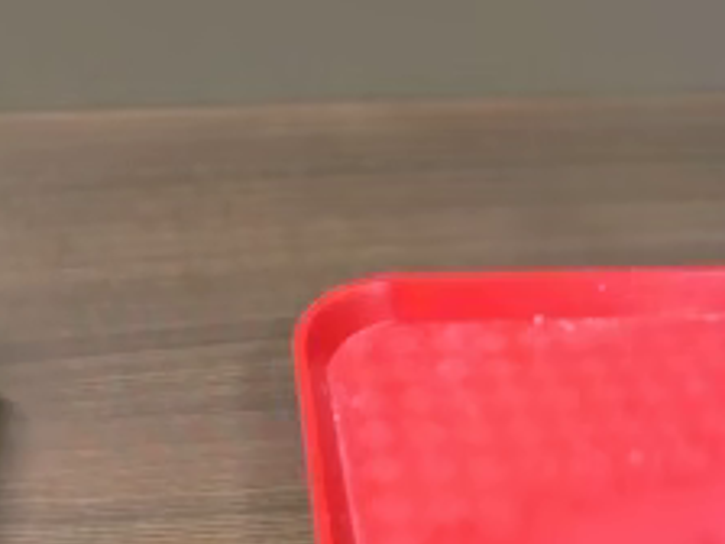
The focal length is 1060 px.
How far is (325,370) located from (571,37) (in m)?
0.32

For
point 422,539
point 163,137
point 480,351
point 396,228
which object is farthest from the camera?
point 163,137

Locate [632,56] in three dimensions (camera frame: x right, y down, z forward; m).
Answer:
(0.159, -0.129, 0.636)

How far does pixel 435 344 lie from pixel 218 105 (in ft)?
0.83

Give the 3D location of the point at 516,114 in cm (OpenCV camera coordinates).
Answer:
(8.6, -9.0, 60.7)

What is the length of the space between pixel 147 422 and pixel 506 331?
145mm

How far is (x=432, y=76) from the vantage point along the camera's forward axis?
621 mm

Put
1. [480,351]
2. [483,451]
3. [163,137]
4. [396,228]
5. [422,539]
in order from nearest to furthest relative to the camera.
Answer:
[422,539] → [483,451] → [480,351] → [396,228] → [163,137]

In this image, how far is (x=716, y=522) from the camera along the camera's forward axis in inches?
13.50

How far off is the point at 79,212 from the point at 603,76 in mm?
328

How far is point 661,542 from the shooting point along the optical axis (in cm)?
33.5

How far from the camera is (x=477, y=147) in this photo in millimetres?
568

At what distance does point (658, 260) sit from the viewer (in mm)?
480

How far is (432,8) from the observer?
59.6 centimetres

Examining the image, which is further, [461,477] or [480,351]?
[480,351]

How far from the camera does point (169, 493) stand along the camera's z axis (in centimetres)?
34.1

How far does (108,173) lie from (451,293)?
7.97 inches

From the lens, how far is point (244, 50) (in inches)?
23.27

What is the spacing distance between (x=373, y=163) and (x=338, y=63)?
3.48 inches

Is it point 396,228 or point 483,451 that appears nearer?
point 483,451

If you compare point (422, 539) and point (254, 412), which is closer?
point (422, 539)

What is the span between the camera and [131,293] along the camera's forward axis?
1.435 feet

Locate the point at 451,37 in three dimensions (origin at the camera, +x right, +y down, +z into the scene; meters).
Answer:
(0.050, -0.136, 0.609)
